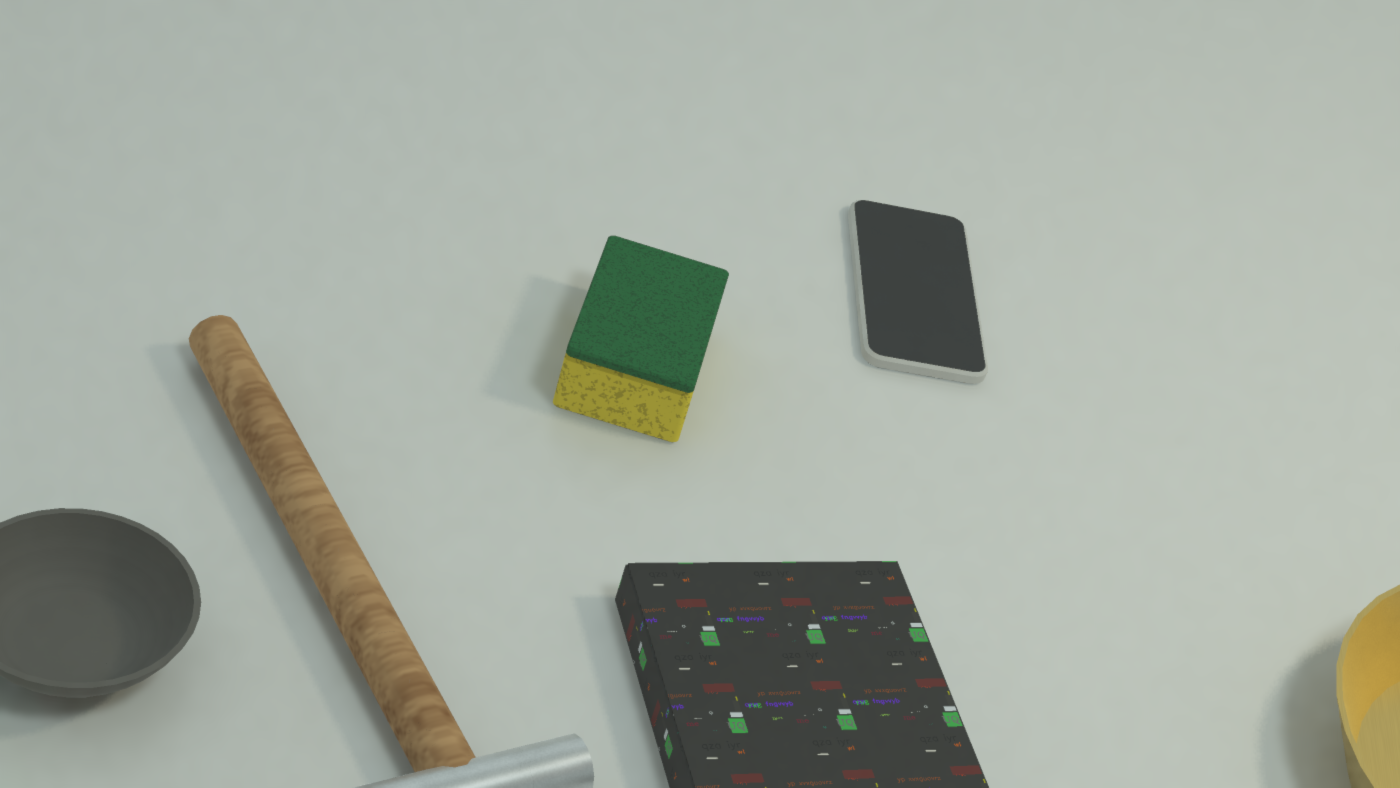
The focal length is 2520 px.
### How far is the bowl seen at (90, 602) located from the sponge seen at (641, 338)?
Roughly 30.9 centimetres in a straight line.

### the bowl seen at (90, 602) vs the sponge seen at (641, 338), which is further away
The sponge is further away.

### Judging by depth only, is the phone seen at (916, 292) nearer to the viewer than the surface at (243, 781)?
No

